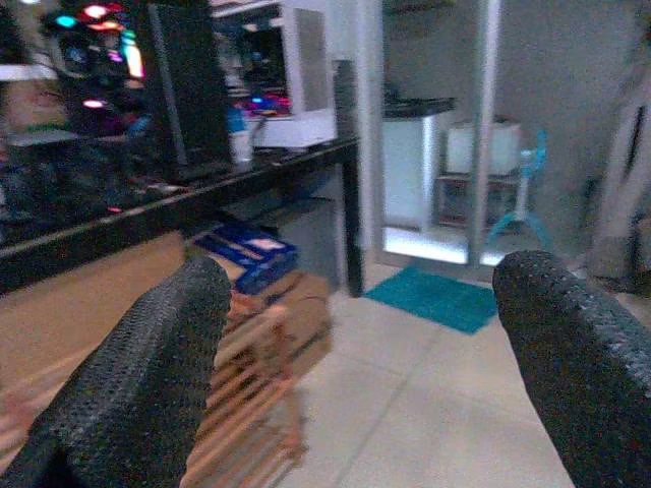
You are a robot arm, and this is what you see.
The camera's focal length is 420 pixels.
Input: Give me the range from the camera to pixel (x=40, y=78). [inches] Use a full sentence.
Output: Along the camera's viewing axis, pixel (x=40, y=78) is 39.9in out.
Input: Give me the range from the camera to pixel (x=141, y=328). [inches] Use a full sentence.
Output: Along the camera's viewing axis, pixel (x=141, y=328) is 2.7in out.
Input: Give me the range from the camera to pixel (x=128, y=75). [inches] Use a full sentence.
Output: Along the camera's viewing axis, pixel (x=128, y=75) is 39.1in out.
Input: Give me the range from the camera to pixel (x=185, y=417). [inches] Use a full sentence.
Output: Along the camera's viewing axis, pixel (x=185, y=417) is 2.8in out.
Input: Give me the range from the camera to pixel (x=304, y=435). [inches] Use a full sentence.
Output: Along the camera's viewing axis, pixel (x=304, y=435) is 44.1in out.
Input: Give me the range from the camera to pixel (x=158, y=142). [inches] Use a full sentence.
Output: Along the camera's viewing axis, pixel (x=158, y=142) is 34.5in out.
